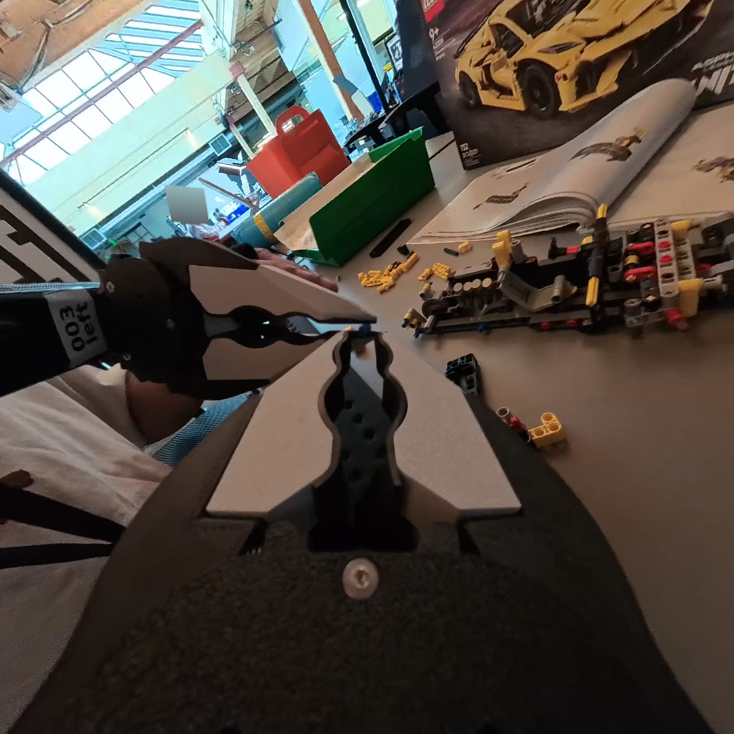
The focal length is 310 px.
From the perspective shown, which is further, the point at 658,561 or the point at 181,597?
the point at 658,561

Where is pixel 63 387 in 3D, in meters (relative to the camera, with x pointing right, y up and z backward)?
(-0.304, -0.020, -0.308)

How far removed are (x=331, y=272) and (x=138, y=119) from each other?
6559 millimetres

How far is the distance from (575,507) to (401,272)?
0.401m

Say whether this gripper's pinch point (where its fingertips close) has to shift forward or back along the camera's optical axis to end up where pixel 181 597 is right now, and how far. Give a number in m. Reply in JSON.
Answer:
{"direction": "back", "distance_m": 0.105}

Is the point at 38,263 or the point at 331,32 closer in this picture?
the point at 38,263

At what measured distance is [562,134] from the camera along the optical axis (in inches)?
17.00

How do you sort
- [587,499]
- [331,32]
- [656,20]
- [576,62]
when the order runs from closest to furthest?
[587,499], [656,20], [576,62], [331,32]

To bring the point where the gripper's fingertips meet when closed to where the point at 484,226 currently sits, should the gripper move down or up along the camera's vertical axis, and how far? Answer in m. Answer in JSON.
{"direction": "up", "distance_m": 0.166}

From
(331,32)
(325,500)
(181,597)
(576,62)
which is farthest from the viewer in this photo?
(331,32)

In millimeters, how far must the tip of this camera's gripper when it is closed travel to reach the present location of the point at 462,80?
566

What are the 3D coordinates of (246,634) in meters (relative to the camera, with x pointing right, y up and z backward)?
(-0.017, -0.038, -0.044)

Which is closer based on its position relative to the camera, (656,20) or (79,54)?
(656,20)

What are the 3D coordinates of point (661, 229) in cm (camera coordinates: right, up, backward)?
(19.9, 9.3, -20.7)

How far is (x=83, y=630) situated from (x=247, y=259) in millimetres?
144

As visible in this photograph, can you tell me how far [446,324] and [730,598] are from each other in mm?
220

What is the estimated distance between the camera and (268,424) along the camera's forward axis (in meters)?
0.084

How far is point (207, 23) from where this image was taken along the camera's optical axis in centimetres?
469.2

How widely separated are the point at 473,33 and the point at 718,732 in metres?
0.668

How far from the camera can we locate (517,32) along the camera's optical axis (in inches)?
15.44

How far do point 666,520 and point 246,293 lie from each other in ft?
0.715

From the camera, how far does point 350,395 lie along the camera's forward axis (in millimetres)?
269

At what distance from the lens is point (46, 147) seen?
448.3 centimetres

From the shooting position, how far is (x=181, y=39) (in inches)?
182.77

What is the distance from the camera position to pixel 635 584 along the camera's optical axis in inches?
4.85

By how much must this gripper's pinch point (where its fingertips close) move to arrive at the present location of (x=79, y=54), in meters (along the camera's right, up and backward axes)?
(-3.264, 3.531, -3.342)

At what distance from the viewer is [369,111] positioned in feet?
10.424
